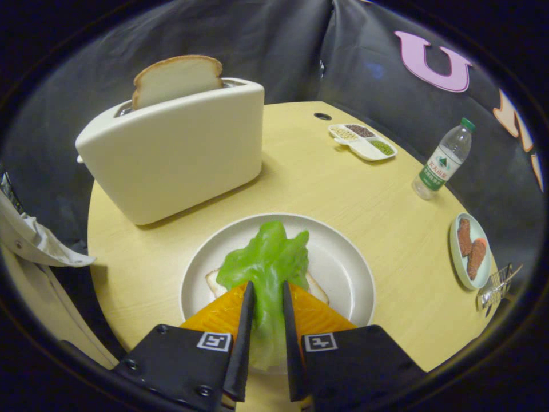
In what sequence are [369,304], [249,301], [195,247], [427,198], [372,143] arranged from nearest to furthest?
[249,301]
[369,304]
[195,247]
[427,198]
[372,143]

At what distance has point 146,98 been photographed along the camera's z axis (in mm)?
115

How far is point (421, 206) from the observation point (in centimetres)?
30.0

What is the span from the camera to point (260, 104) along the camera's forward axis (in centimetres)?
17.9

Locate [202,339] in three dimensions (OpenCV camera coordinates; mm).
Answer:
(-31, 65, 56)

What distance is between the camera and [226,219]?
0.25 m

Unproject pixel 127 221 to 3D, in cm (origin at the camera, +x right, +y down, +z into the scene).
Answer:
(-23.1, 2.4, 22.7)

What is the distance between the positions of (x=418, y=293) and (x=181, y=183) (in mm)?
372

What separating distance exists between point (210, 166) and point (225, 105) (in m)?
0.08

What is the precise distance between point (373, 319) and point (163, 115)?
33.8 cm

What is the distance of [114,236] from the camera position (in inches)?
8.16

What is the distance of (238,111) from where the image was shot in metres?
0.17

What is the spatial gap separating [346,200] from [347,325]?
9.64 inches

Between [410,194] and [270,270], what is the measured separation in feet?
1.16

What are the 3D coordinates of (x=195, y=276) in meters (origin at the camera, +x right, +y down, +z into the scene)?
(-0.084, 0.085, 0.173)

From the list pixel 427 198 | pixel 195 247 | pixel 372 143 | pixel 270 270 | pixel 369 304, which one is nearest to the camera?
pixel 270 270

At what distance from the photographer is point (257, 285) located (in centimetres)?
12.8

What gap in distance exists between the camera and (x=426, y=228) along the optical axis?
266mm

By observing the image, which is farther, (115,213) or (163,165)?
(115,213)

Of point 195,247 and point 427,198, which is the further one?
point 427,198

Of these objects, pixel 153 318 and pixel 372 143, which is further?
pixel 372 143

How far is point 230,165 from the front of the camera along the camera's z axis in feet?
0.74

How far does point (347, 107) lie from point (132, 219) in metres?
0.83
